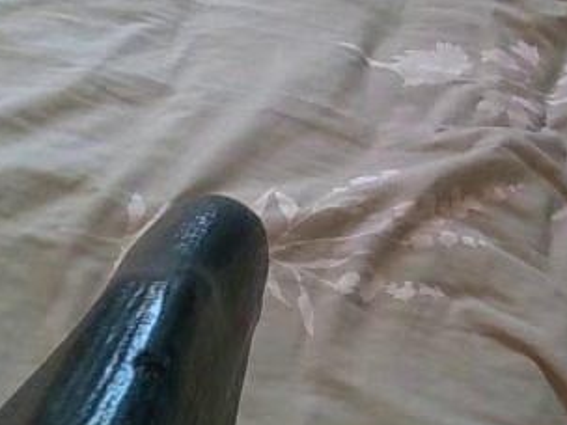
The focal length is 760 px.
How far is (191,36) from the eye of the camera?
555 millimetres

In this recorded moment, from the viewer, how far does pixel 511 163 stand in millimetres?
485

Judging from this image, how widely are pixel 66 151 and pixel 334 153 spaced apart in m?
0.163

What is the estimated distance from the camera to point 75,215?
17.69 inches

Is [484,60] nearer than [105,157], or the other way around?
[105,157]

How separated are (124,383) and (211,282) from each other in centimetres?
1.8

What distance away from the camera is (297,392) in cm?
38.6

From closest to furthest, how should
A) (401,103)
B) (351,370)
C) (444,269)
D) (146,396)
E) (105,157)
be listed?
1. (146,396)
2. (351,370)
3. (444,269)
4. (105,157)
5. (401,103)

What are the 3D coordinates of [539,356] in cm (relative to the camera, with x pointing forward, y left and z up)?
(40.1, -14.2, -8.1)

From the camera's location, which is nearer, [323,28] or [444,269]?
[444,269]

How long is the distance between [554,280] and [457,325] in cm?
7.4

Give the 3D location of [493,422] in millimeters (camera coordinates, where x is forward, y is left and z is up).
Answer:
(375, -108, -109)

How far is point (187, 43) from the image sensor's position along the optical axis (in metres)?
0.550

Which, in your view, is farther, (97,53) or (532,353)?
(97,53)

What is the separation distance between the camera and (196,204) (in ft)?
0.336

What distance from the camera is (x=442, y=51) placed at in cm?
56.6

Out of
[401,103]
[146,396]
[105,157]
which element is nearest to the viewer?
[146,396]

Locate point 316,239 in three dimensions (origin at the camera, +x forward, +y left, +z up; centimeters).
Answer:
(44.4, -2.0, -1.6)

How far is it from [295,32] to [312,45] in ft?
0.059

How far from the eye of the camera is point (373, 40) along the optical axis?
0.568 metres

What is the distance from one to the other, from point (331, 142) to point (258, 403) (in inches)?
7.37

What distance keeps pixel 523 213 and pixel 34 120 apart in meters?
0.312

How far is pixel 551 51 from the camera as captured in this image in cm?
57.3
